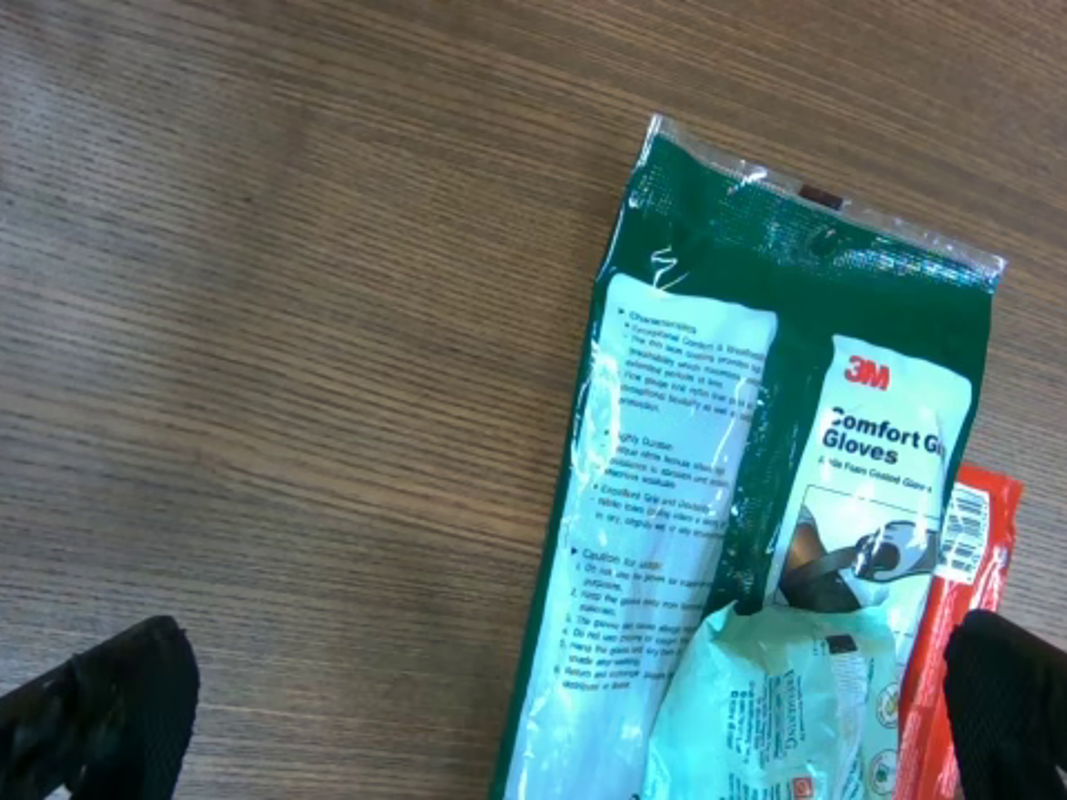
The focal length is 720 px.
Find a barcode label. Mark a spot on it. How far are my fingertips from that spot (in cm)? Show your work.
Where the fingertips would meet: pixel (569, 657), depth ≈ 9.5 cm
Barcode label: pixel (968, 507), depth ≈ 23.8 cm
Ahead = object depth - fingertip depth = 23.8 - 9.5 = 14.3 cm
Right of the fingertips ≈ 13.1 cm
Down from the fingertips ≈ 0.1 cm
Distance = √(ahead² + right² + down²) = √(14.3² + 13.1² + 0.1²) = 19.4 cm
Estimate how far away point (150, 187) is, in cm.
18.0
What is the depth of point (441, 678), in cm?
20.2
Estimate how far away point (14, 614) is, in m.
0.175
